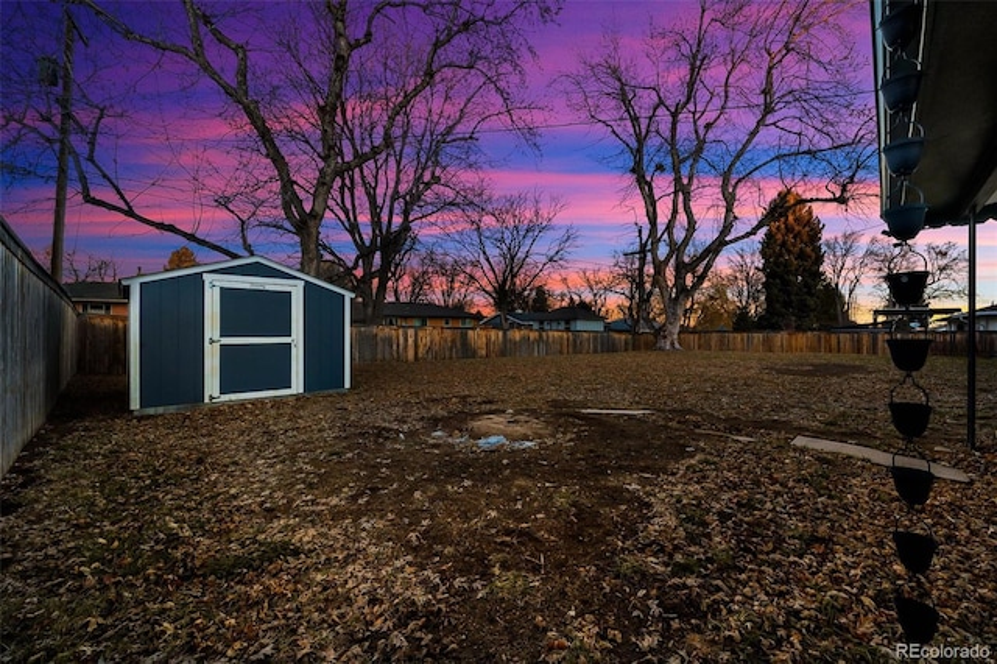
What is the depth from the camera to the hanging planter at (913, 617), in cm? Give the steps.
Edges: (916, 599), (916, 643)
True size across the line of sight ≈ 14.9 cm
Size in the image = 643 − 599 = 44 px
Focal length ≈ 470 px
Distance from the camera = focal length × true size / size in the image = 470 × 14.9 / 44 = 159.2 cm
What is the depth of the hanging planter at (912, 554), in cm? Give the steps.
Edges: (894, 543), (937, 543)
True size across the line of sight ≈ 15.6 cm
Size in the image = 937 − 894 = 43 px
Distance from the camera = focal length × true size / size in the image = 470 × 15.6 / 43 = 170.5 cm
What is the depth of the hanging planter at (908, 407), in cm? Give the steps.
Edges: (903, 374), (919, 438)
True size across the line of sight ≈ 25.3 cm
Size in the image = √((919 − 903)² + (438 − 374)²) = 66 px
Distance from the camera = focal length × true size / size in the image = 470 × 25.3 / 66 = 180.2 cm
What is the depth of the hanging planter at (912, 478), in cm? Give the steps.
Edges: (912, 457), (912, 507)
True size across the line of sight ≈ 19.0 cm
Size in the image = 507 − 457 = 50 px
Distance from the camera = focal length × true size / size in the image = 470 × 19.0 / 50 = 178.6 cm
